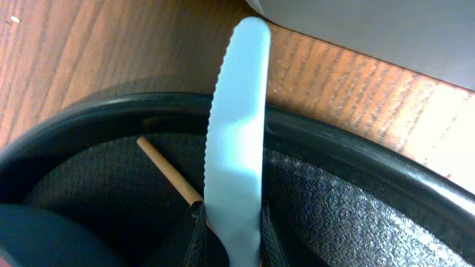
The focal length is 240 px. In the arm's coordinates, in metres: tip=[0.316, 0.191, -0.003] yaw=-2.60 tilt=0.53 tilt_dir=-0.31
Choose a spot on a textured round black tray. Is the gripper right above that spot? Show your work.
Textured round black tray: at (434, 202)
Where the gripper would land: (234, 220)
Gap right in the image ≈ 0.063 m
Gap up in the image ≈ 0.016 m
Image right, in the arm's axes = (cos(yaw), sin(yaw)) = (cos(-2.60), sin(-2.60)) = (-0.857, -0.516)
Image up, in the arm's axes = (-sin(yaw), cos(yaw)) = (0.516, -0.857)
Move = gap right × image right + gap up × image up = 0.063 × (-0.857, -0.516) + 0.016 × (0.516, -0.857) = (-0.046, -0.046) m
Target = tip + move = (0.316, 0.191) + (-0.046, -0.046) = (0.270, 0.145) m
Distance to move = √((-0.046)² + (-0.046)²) = 0.065 m
Lined up (within 0.02 m)? 0.065 ≥ 0.02, so no
